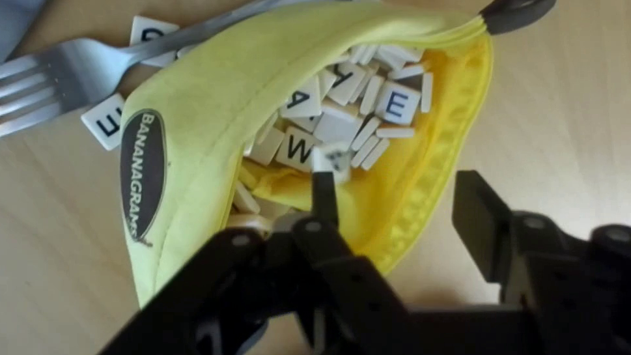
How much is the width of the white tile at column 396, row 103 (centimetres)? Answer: 1.8 centimetres.
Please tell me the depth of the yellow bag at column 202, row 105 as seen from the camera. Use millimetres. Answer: 182 millimetres.
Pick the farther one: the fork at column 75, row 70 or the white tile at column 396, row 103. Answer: The white tile.
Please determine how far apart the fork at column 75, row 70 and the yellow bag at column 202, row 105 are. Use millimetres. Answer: 57 millimetres.
